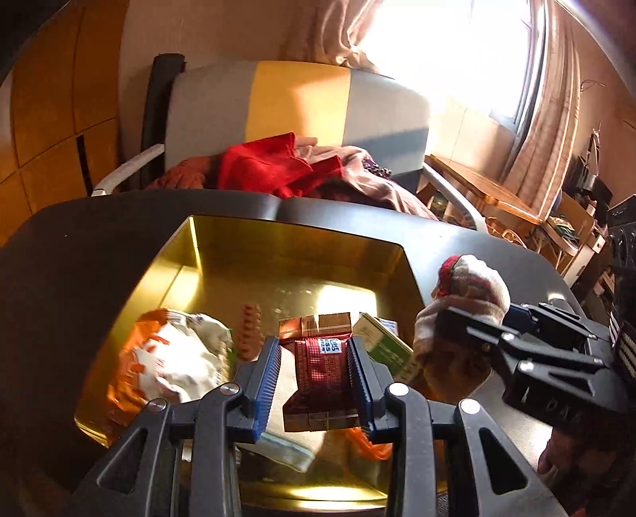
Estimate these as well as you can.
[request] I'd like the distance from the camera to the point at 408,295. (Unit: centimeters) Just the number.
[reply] 26
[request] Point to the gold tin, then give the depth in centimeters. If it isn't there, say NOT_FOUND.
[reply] 302,235, 30 cm
